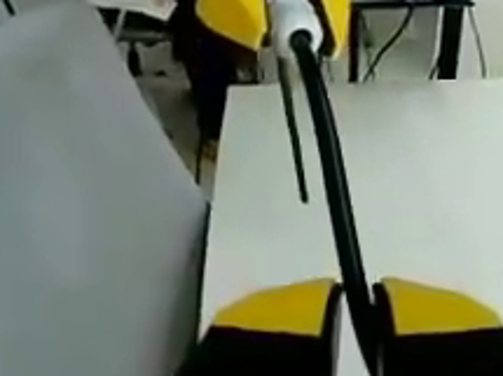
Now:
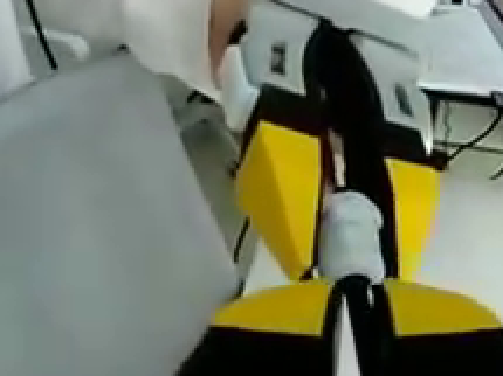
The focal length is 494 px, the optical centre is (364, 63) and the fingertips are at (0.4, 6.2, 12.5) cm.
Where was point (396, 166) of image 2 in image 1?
out of view
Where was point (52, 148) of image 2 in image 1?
[20, 81]
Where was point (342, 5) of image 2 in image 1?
out of view
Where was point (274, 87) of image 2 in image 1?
out of view
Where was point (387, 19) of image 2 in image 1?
out of view
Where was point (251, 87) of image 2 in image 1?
out of view
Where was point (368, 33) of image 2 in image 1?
out of view
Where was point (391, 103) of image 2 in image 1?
out of view
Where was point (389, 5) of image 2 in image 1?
out of view
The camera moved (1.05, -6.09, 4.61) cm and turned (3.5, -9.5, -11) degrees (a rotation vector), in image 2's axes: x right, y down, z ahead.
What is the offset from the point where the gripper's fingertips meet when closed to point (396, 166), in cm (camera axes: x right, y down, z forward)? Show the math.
Same point in image 1: out of view, so can't triangulate
Depth ≈ 17.3 cm
Right of the camera = (x - centre x) * depth / focal length = (396 - 364) * 17.3 / 494 = 1.1 cm
Down from the camera = (y - centre y) * depth / focal length = (166 - 63) * 17.3 / 494 = 3.6 cm
Offset = (right, down, depth) - fingertips = (1.1, 3.6, 17.3) - (0.4, 6.2, 12.5) = (0.7, -2.6, 4.8) cm
If I closed now, would that point be between the fingertips? no
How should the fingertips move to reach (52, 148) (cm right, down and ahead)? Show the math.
Same point in image 1: (20, 81)
Lens distortion: too large to triangulate
Depth ≈ 25.2 cm
Right of the camera ≈ -18.8 cm
Down from the camera ≈ 5.1 cm
Offset = (right, down, depth) - fingertips = (-18.8, 5.1, 25.2) - (0.4, 6.2, 12.5) = (-19.2, -1.1, 12.7) cm
If I closed now, would that point be between the fingertips? no
